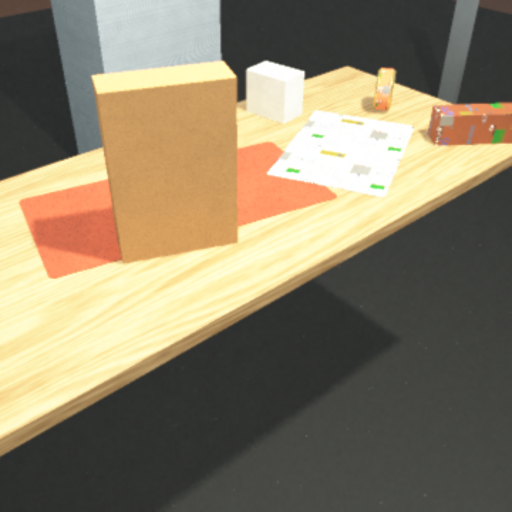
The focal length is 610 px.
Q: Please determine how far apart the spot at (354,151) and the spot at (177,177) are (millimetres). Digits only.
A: 460
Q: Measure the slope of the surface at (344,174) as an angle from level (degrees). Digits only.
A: 0
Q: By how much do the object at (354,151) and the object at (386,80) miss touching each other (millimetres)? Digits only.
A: 37
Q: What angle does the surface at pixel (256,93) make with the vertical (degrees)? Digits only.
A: 0
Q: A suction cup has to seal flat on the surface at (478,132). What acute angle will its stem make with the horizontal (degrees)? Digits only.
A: 0
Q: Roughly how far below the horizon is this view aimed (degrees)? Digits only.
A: 37
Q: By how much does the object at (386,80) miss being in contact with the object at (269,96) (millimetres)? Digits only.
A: 149
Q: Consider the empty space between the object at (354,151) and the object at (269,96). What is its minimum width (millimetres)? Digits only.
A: 23
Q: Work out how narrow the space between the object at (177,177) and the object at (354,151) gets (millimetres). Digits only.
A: 169
